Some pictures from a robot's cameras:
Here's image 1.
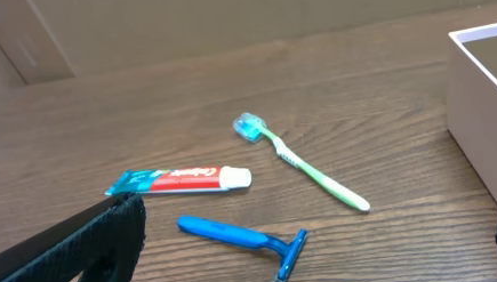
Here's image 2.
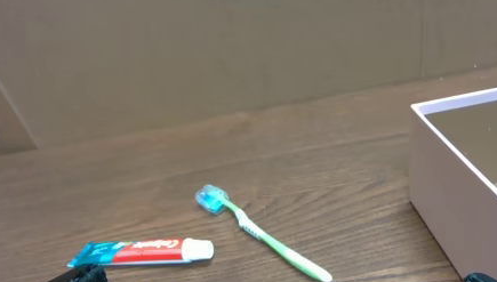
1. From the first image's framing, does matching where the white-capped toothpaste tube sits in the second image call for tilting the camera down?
no
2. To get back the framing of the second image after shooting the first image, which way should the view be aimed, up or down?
up
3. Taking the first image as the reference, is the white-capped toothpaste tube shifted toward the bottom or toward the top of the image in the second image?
toward the bottom
